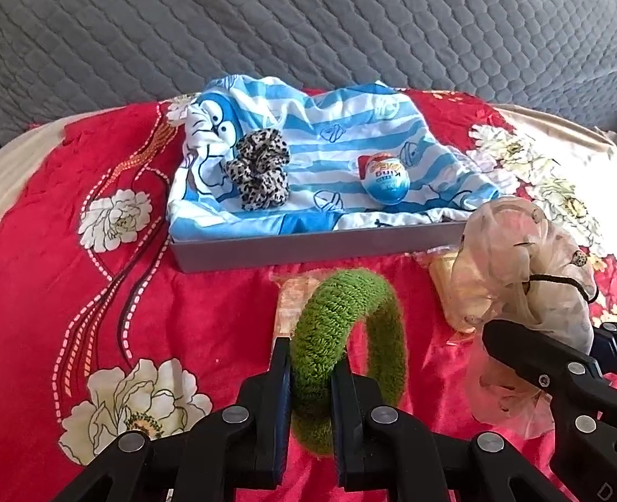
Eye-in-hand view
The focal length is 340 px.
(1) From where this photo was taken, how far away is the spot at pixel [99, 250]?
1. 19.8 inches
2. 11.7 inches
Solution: 2. 11.7 inches
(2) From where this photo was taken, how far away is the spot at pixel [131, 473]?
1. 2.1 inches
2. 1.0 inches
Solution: 1. 2.1 inches
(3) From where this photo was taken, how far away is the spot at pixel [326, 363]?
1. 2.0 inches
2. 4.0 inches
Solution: 2. 4.0 inches
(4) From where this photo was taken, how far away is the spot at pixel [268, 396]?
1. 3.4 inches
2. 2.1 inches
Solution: 1. 3.4 inches
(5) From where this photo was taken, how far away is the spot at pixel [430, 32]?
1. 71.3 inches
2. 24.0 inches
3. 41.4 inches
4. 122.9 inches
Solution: 2. 24.0 inches
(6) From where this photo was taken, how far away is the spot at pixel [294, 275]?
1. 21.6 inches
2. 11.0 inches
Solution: 2. 11.0 inches
